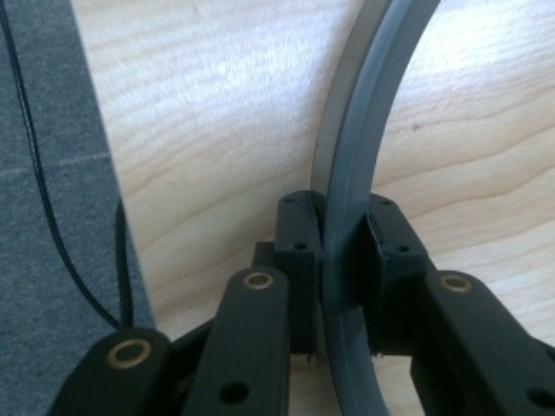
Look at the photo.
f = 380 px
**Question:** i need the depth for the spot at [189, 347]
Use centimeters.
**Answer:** The depth is 6.8 cm.

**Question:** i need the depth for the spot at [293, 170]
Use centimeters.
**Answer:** The depth is 12.4 cm.

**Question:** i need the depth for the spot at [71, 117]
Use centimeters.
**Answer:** The depth is 72.5 cm.

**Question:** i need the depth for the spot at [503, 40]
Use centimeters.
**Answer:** The depth is 12.3 cm.

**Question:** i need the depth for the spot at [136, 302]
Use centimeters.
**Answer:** The depth is 76.6 cm.

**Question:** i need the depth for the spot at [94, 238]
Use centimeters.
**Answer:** The depth is 75.2 cm.

